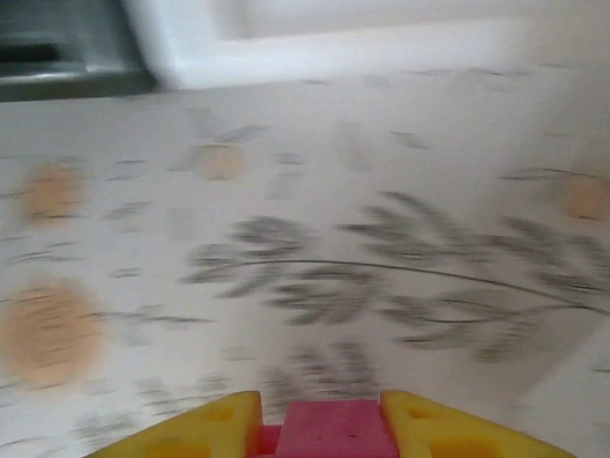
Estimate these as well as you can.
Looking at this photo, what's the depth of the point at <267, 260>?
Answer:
~113 millimetres
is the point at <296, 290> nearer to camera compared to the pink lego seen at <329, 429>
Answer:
No
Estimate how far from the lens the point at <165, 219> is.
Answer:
~119 millimetres
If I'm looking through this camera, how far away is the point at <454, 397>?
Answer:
~102 millimetres
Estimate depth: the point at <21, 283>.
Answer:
~123 millimetres
